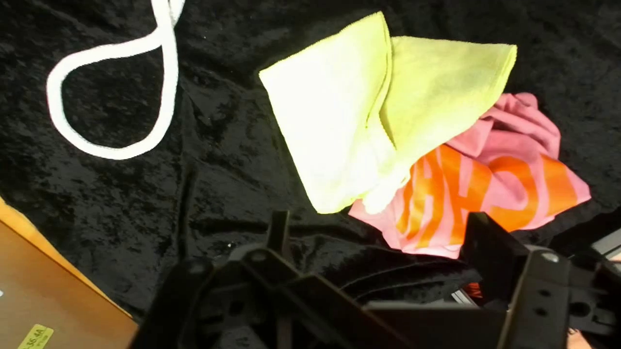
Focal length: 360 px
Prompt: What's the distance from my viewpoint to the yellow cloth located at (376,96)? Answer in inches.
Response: 11.7

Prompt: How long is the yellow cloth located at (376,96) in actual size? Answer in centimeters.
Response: 21.1

